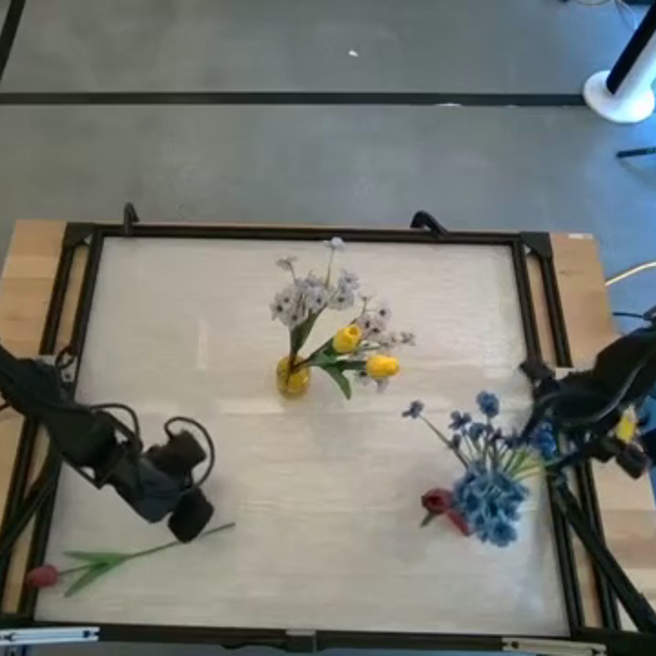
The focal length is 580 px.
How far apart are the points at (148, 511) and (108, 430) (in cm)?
11.4
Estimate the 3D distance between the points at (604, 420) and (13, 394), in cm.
67.7
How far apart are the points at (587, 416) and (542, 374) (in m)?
0.09
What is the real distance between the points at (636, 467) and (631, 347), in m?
0.15
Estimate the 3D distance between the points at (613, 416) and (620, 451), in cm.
6.1
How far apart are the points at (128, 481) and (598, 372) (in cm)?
57.4
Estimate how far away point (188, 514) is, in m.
0.80
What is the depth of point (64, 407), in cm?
72.8
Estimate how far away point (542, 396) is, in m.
0.72
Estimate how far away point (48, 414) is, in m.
0.72
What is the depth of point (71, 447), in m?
0.73
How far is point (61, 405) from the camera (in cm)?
72.5
